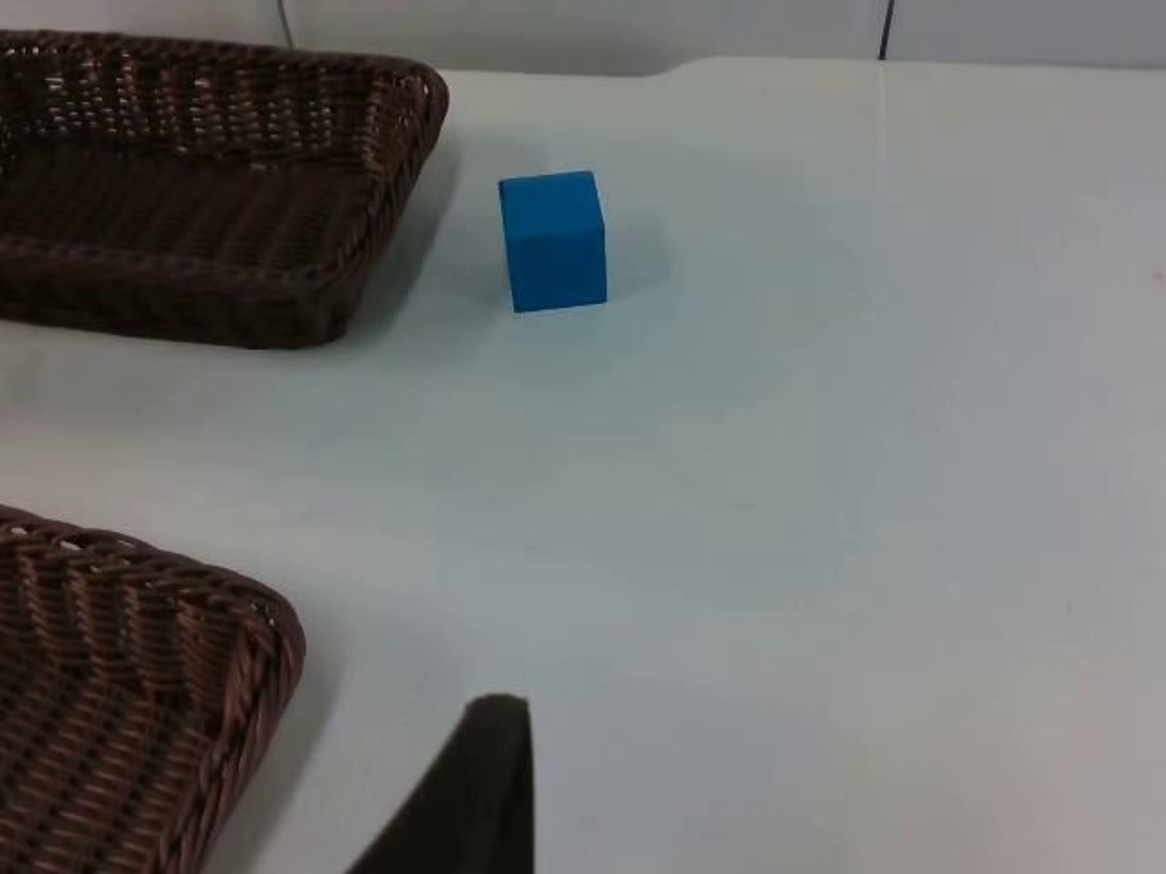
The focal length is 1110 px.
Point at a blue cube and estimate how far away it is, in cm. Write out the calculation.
Location: (556, 239)
Edges: (548, 175), (563, 309)
Size in pixels = √((563 - 548)² + (309 - 175)²) = 135 px
Physical size ≈ 6.9 cm
Distance from the camera = focal length × physical size / size in pixels = 1110 × 6.9 / 135 = 56.7 cm
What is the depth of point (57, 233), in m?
0.61
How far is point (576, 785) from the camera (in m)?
0.41
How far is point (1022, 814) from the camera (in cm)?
39.7
